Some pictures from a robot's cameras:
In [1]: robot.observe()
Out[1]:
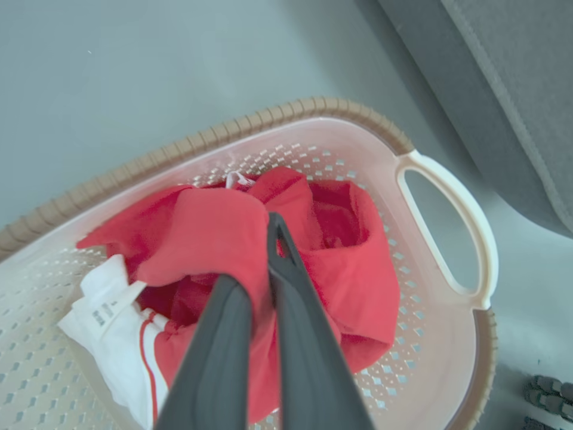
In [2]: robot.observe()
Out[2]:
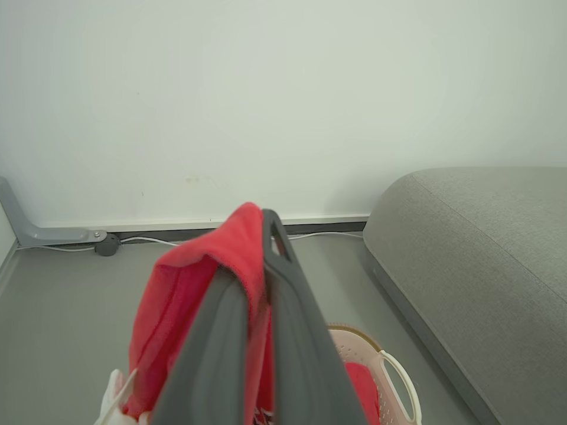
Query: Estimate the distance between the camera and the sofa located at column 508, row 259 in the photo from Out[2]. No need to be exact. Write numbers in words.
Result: Forty-seven centimetres
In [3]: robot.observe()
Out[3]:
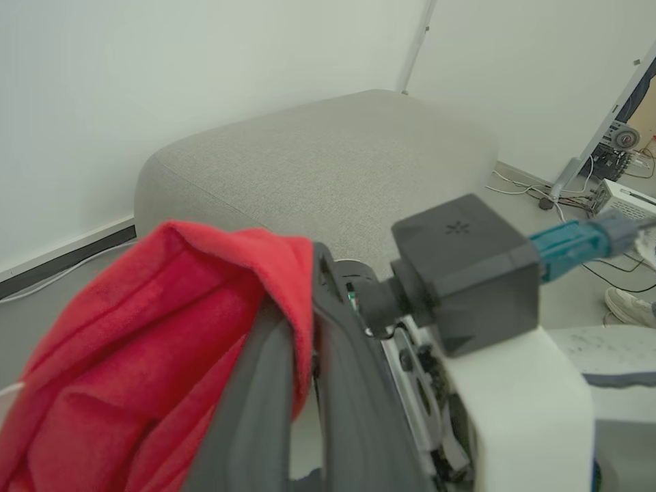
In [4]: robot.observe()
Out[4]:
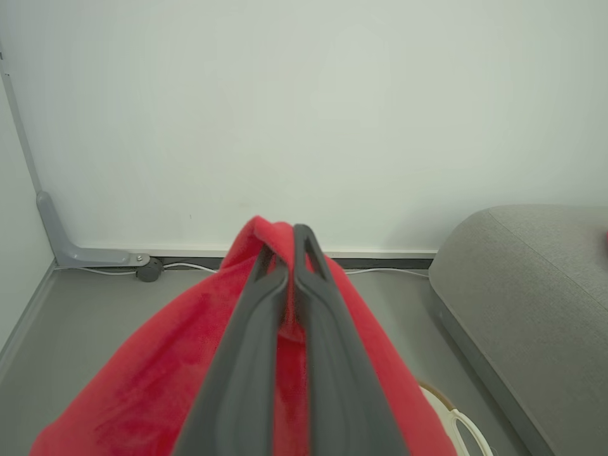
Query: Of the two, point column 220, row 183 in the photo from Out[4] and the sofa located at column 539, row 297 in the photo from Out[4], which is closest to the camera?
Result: The sofa located at column 539, row 297 in the photo from Out[4]
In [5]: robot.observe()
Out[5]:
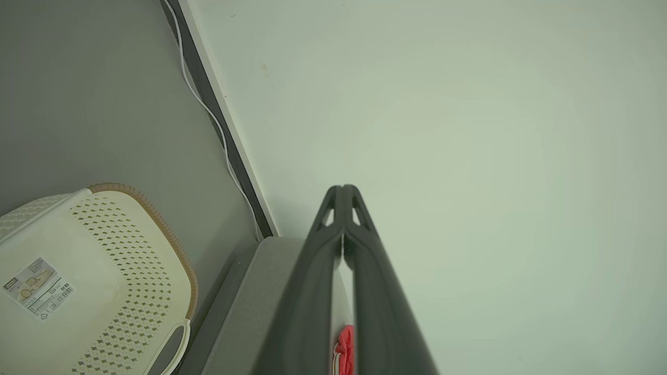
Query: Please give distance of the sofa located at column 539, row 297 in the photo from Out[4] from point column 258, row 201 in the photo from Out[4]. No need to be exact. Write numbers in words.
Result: Fifty-three centimetres
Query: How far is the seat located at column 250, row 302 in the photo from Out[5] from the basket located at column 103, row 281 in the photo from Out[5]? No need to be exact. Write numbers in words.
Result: Twenty-seven centimetres
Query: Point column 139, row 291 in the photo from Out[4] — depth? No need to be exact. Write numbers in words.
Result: Sixty-six centimetres
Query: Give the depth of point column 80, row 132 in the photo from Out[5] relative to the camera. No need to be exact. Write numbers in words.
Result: Forty centimetres
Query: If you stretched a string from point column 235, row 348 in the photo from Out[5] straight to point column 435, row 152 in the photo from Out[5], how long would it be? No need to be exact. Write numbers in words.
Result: Sixty-one centimetres
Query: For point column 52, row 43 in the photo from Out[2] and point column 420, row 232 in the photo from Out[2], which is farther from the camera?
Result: Point column 420, row 232 in the photo from Out[2]
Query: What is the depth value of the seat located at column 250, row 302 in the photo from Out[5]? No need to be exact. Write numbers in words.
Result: Fifty-five centimetres
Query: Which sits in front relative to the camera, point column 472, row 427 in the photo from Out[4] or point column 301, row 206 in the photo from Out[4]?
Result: Point column 472, row 427 in the photo from Out[4]
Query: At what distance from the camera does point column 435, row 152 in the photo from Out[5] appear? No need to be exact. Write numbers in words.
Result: Sixty-three centimetres
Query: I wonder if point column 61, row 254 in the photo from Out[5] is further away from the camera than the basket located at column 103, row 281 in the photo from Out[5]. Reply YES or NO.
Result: NO
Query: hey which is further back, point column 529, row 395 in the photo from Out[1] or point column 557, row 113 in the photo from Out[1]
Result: Point column 529, row 395 in the photo from Out[1]
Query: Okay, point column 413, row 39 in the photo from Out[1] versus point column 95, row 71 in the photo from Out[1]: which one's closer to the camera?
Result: Point column 95, row 71 in the photo from Out[1]
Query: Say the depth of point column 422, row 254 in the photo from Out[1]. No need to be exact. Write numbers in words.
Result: Twenty-two centimetres
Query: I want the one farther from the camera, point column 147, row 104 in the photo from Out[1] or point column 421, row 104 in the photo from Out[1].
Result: Point column 421, row 104 in the photo from Out[1]
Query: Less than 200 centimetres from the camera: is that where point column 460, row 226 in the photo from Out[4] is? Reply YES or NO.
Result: YES
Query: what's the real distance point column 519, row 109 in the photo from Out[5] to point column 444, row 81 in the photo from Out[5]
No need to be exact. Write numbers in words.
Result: Sixteen centimetres
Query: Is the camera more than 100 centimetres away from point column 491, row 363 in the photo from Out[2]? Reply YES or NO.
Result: NO
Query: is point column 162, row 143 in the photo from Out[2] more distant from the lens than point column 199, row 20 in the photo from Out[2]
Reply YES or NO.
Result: YES
